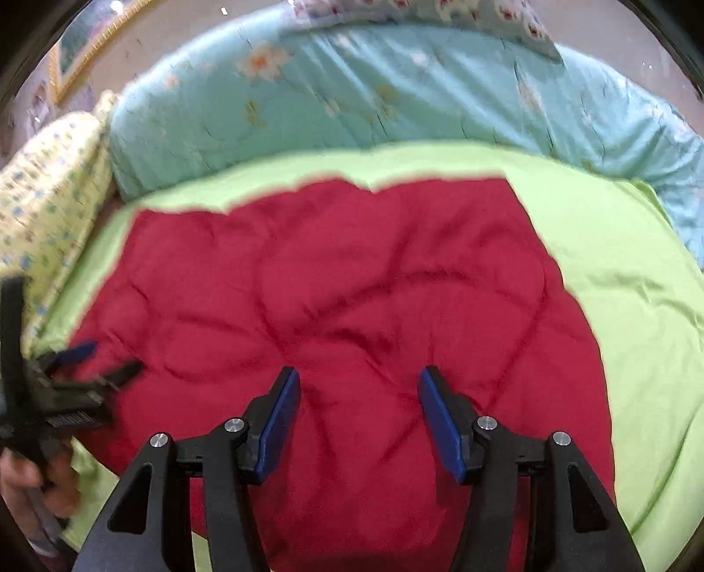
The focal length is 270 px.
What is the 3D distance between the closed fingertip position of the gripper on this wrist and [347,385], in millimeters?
13

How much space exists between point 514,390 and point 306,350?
10.2 centimetres

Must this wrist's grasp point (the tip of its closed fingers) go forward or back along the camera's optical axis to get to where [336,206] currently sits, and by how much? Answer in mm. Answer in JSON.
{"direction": "forward", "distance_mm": 69}

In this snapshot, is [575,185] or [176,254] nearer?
[176,254]

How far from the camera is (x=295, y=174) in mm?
455

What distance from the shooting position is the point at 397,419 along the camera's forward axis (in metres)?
0.103

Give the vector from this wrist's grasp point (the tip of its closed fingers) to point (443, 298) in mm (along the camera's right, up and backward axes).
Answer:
(42, 38, -1)

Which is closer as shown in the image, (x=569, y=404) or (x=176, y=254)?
(x=569, y=404)

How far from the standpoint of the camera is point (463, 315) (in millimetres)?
123

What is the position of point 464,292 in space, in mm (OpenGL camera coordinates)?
(55, 4, -130)

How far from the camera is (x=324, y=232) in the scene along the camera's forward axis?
0.564 feet

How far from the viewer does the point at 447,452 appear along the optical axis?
0.073 m

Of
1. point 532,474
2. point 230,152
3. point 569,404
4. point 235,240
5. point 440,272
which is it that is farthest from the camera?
point 230,152

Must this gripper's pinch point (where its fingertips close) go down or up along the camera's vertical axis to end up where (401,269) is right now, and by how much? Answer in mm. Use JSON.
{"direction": "up", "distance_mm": 53}

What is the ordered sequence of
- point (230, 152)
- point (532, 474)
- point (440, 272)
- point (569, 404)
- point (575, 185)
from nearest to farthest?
1. point (532, 474)
2. point (569, 404)
3. point (440, 272)
4. point (575, 185)
5. point (230, 152)

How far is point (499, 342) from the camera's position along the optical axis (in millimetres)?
113

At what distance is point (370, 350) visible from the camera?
0.129 meters

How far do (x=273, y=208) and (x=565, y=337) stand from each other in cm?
22.5

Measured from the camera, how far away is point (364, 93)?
39.1cm

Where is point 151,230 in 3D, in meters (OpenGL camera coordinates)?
(-0.233, 0.080, -0.235)

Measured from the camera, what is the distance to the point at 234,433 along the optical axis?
6.8cm

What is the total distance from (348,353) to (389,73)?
0.504m

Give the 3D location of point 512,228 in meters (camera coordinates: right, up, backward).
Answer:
(0.106, 0.050, -0.157)

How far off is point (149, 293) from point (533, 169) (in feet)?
1.946

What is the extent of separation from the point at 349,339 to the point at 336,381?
0.021m

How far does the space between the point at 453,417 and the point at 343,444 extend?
0.153 feet

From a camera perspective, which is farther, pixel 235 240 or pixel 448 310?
pixel 235 240
